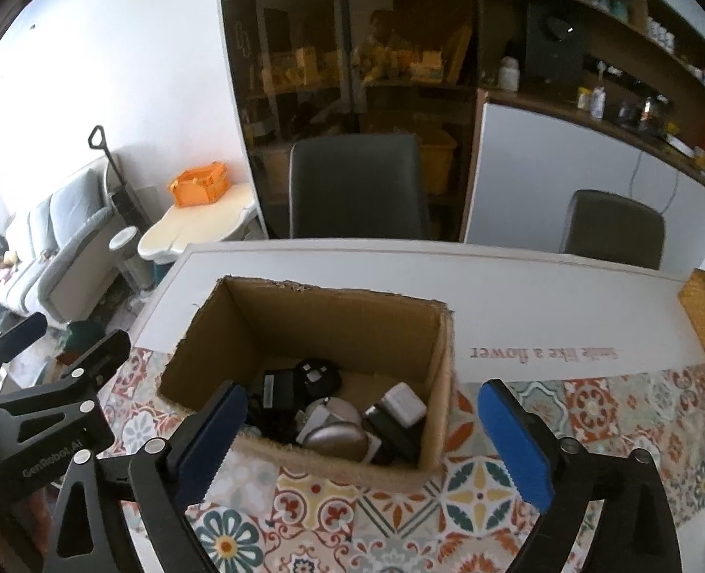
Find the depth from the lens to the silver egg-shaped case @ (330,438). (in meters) Close to 0.247 meters.
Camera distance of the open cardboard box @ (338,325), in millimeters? Maybe 305 millimeters.
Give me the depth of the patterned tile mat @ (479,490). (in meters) I'd estimate 0.251 meters.
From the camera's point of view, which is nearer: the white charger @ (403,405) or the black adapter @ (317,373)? The white charger is closest.
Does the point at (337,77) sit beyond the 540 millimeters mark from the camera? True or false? true
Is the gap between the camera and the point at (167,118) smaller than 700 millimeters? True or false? false
